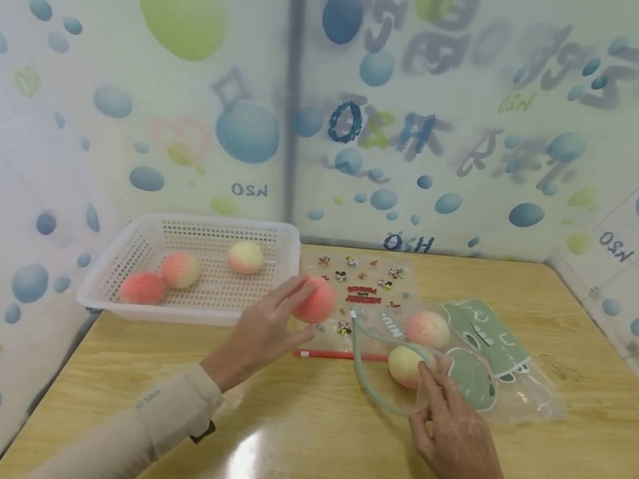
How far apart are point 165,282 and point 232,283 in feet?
0.435

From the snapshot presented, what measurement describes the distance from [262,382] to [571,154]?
0.737 metres

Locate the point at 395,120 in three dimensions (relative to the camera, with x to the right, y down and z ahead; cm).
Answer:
(14.1, -24.7, 59.3)

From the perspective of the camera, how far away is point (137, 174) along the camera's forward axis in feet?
2.156

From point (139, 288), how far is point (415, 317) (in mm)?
493

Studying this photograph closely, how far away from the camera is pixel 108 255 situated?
1.845ft

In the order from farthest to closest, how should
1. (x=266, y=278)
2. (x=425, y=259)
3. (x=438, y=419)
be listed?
(x=425, y=259) > (x=266, y=278) > (x=438, y=419)

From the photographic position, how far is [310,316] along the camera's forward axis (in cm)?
44.2

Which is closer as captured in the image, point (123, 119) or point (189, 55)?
point (189, 55)

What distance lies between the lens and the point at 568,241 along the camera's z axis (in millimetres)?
768

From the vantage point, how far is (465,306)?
653mm

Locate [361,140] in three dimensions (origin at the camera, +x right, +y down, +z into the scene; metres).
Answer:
(0.082, -0.216, 0.625)

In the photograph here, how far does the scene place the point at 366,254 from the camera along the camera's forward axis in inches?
30.25

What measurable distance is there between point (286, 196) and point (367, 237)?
0.773 feet

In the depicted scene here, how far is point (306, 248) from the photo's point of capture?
768 mm

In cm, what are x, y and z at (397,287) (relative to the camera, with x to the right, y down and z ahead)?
(17.1, 11.6, 70.0)

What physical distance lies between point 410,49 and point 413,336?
53.3 cm

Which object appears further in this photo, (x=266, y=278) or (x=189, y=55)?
(x=266, y=278)

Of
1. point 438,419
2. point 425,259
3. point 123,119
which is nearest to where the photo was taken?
point 438,419

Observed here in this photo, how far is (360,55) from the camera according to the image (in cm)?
52.8

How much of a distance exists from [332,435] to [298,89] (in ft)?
2.006

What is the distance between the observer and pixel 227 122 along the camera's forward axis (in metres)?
0.579

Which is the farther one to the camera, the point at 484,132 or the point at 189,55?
the point at 484,132
